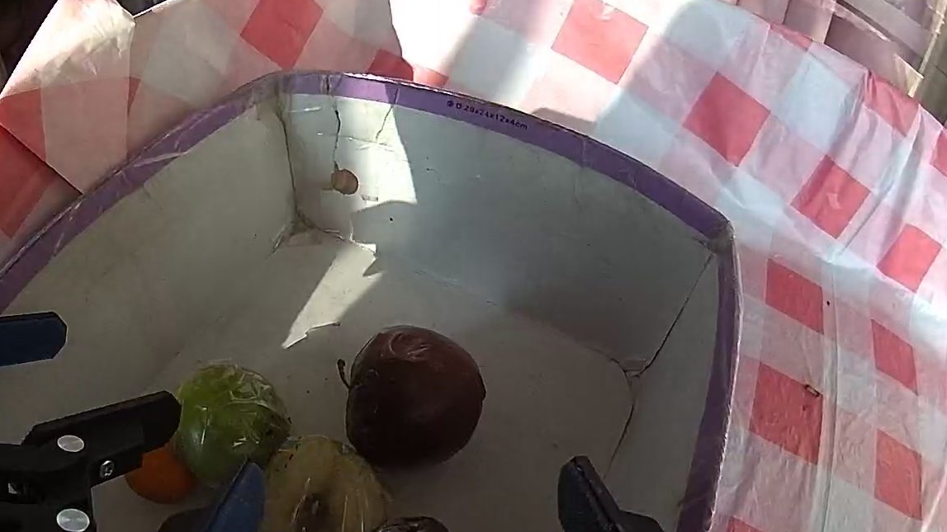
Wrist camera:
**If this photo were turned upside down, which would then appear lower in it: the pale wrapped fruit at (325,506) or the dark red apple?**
the dark red apple

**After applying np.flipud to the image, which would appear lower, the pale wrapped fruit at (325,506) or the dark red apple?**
the dark red apple

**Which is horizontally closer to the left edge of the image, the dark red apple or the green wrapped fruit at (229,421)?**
the green wrapped fruit

